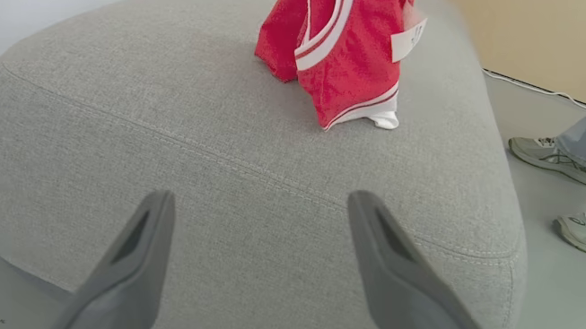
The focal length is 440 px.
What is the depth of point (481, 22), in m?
1.580
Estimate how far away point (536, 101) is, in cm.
155.0
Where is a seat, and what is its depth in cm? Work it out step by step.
Location: (199, 126)
Opposite edges: (24, 39), (526, 272)
Apparent size = √((526 − 24)² + (272 − 39)²) = 553 px
True size ≈ 48.6 cm
Distance from the camera = focal length × true size ÷ apparent size = 440 × 48.6 ÷ 553 = 38.7 cm
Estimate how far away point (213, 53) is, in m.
0.431
